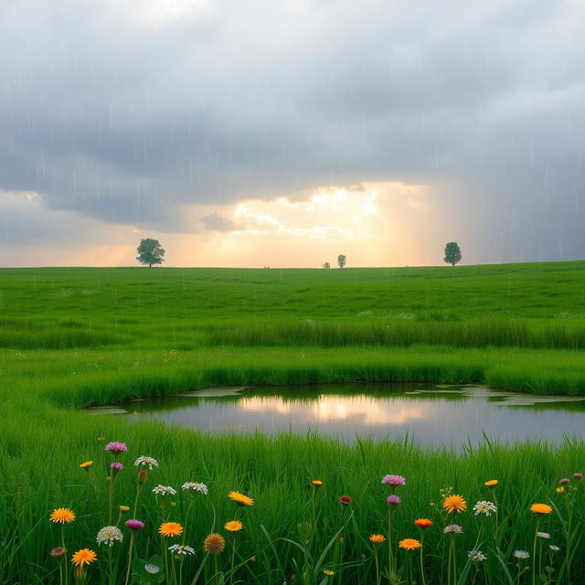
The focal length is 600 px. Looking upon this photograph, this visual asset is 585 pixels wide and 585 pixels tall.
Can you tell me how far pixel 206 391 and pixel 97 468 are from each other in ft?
23.0

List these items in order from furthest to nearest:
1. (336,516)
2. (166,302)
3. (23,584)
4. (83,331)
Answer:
1. (166,302)
2. (83,331)
3. (336,516)
4. (23,584)

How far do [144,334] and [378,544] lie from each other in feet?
63.3

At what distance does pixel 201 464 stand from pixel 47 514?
194 centimetres

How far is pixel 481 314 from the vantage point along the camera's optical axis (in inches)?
1059

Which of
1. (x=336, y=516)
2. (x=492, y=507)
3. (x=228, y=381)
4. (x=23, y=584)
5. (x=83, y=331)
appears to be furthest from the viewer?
(x=83, y=331)

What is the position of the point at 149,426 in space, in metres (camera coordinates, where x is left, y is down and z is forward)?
(1.65, 1.55, 6.92)

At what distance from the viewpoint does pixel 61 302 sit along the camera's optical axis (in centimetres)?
3534

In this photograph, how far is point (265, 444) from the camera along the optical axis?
559 centimetres

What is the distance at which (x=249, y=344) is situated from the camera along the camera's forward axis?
1730 centimetres

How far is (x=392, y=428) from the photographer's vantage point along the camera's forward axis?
26.6 feet

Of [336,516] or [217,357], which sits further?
[217,357]

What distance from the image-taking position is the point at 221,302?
35812 mm

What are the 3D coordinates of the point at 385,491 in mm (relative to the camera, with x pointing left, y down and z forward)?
(-570, 1221, 3674)

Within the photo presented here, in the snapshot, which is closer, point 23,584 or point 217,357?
point 23,584

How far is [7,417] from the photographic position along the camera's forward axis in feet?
24.0

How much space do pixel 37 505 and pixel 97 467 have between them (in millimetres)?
997

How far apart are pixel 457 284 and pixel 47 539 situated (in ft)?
133

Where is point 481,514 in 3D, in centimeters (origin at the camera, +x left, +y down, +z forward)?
(-102, 119, 322)

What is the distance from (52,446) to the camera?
5.42 meters

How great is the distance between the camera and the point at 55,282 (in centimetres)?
4609

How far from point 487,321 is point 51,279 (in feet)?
154

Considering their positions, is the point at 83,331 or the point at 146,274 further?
the point at 146,274
